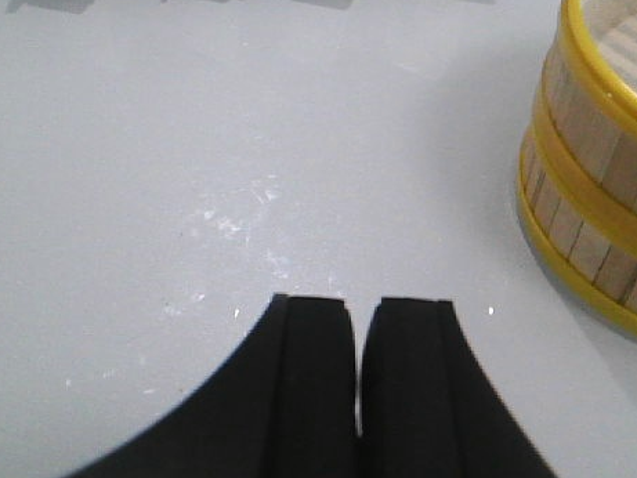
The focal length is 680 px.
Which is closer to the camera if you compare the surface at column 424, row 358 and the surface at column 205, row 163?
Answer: the surface at column 424, row 358
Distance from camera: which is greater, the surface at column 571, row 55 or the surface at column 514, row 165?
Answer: the surface at column 514, row 165
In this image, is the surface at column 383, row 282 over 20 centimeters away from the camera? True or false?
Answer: true
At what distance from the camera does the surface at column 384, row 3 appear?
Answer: ~54.1 centimeters
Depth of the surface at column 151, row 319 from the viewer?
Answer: ~37.0 centimeters
